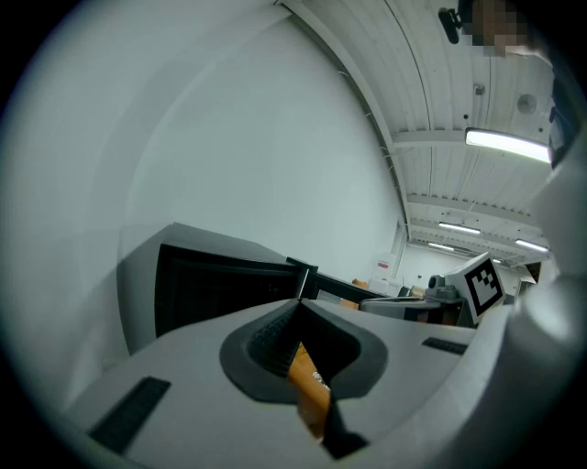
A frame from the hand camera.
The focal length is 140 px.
Tell me the distance between the camera and the spot at 294,303.
approx. 9.9 centimeters
Which one is deeper in the image, the spot at 326,272 or the spot at 190,136?
the spot at 326,272
Depth comparison between the spot at 326,241 and the spot at 418,258: which is farther?
the spot at 418,258
How far from the camera would you say the spot at 307,278 is?
approx. 39.0 centimeters
Camera-to-spot at 351,226 range?
approx. 133.9 centimeters
